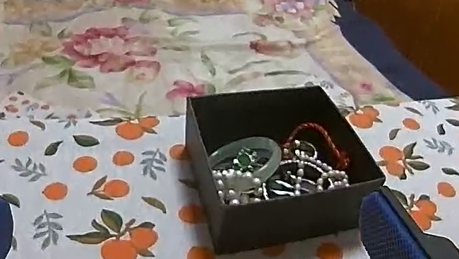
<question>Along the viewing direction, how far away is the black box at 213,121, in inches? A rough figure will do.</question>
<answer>15</answer>
